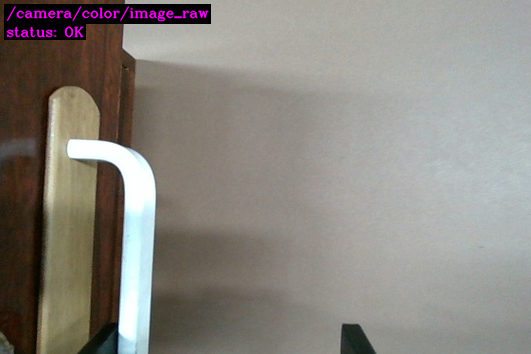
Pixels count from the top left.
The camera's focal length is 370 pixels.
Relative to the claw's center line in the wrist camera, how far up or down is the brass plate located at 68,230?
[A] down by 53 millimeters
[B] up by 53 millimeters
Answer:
[B]
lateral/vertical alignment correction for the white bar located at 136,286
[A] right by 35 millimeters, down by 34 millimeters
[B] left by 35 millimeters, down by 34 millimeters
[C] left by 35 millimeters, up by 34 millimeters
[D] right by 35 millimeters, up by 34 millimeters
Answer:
[C]
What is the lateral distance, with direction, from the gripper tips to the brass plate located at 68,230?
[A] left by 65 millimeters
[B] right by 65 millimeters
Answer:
[A]
